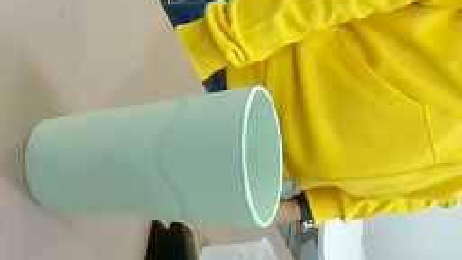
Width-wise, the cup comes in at 7.2 cm.
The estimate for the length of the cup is 17.5 cm.
